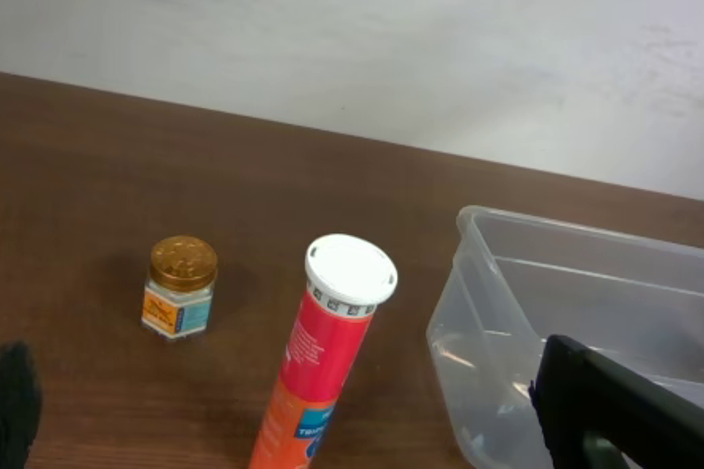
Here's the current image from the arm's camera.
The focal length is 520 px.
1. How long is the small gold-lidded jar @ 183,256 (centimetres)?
6.1 cm
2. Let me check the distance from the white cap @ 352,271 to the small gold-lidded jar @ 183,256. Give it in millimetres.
147 mm
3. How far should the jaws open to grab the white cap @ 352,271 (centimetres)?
3.2 cm
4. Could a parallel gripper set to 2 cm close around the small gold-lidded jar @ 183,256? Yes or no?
no
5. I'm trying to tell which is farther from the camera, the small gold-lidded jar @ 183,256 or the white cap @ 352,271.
the small gold-lidded jar
